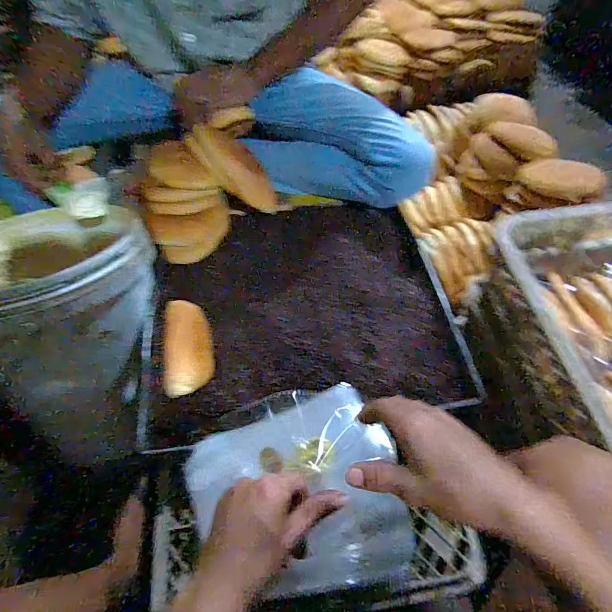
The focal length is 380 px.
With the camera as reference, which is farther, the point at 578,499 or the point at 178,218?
the point at 178,218

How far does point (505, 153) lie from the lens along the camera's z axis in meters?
0.902

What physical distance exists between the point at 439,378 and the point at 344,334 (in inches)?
6.02

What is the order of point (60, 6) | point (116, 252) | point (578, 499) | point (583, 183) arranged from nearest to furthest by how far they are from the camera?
point (578, 499) < point (116, 252) < point (60, 6) < point (583, 183)

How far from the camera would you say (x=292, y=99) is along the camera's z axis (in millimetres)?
695

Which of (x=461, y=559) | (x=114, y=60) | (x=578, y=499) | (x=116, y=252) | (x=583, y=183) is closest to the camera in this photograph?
(x=578, y=499)

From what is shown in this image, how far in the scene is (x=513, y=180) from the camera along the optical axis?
0.892 m

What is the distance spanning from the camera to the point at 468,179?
3.170ft

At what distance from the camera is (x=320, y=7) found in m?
0.652

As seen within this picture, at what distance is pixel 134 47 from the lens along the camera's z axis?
0.689 m

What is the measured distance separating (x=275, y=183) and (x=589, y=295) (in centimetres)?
53.6

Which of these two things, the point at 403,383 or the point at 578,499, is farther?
the point at 403,383

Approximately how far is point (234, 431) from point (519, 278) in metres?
0.409

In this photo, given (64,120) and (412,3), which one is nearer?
(64,120)

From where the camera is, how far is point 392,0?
145.6cm

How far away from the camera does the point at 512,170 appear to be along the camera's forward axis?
0.894m

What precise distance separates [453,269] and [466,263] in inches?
1.41

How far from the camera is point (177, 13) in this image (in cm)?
64.0

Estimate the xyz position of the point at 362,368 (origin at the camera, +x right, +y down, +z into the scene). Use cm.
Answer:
(8.2, 9.2, 55.6)

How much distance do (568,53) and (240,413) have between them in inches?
69.46

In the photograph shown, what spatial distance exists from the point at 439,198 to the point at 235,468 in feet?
2.741

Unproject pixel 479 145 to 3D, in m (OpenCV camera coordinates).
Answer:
(0.434, -0.402, 0.948)

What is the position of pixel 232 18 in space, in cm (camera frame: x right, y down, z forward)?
(-12.7, -49.5, 65.5)
